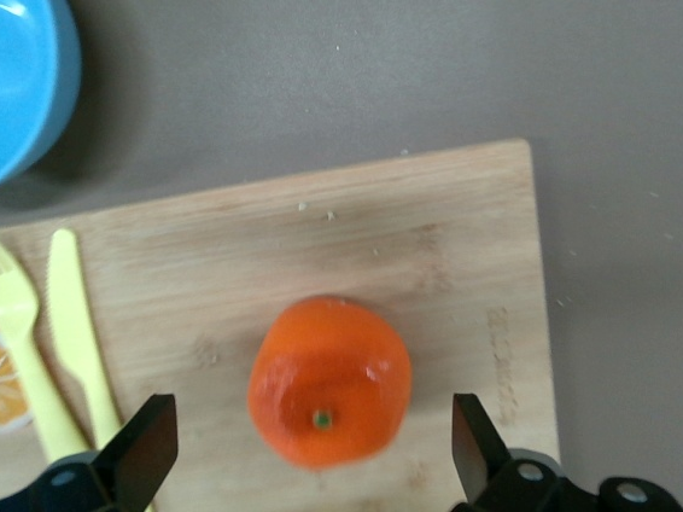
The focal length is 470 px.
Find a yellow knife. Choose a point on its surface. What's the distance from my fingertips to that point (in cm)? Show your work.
Where the fingertips would meet: pixel (316, 404), depth ≈ 16.4 cm
Yellow knife: pixel (80, 337), depth ≈ 23.8 cm
Ahead = object depth − fingertip depth = 23.8 − 16.4 = 7.4 cm
Right of the fingertips ≈ -12.6 cm
Down from the fingertips ≈ -0.6 cm
Straight-line distance = √(ahead² + right² + down²) = √(7.4² + (-12.6)² + (-0.6)²) = 14.6 cm
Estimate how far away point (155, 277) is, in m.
0.237
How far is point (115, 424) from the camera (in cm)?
24.6
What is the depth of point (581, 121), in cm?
24.1
